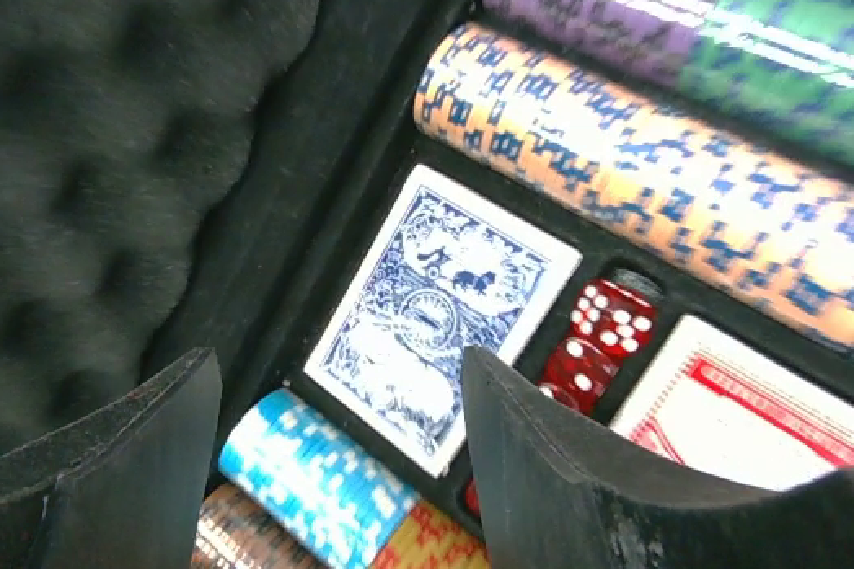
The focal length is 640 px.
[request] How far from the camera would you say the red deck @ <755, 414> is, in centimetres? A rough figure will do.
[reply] 17 centimetres
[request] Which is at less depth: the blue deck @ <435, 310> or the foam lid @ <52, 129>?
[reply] The foam lid
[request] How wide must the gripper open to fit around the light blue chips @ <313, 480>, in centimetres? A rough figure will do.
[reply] 4 centimetres
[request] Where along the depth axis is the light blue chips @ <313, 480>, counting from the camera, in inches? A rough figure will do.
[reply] 9 inches
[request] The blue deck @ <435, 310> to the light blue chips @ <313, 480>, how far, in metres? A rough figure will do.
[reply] 0.07 metres
